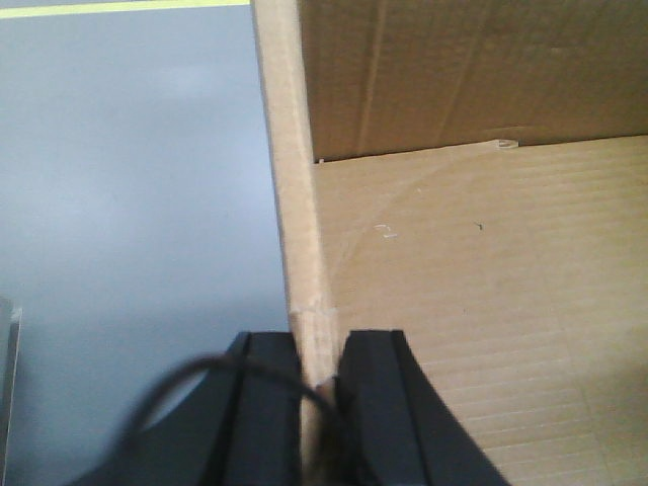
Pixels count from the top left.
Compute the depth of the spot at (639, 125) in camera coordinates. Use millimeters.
345 mm
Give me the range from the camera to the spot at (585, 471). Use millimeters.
262 mm
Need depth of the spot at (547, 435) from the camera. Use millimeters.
270 mm
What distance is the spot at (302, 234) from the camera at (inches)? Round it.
4 in
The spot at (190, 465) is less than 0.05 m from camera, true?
nope
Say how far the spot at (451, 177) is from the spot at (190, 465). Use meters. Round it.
0.30 m
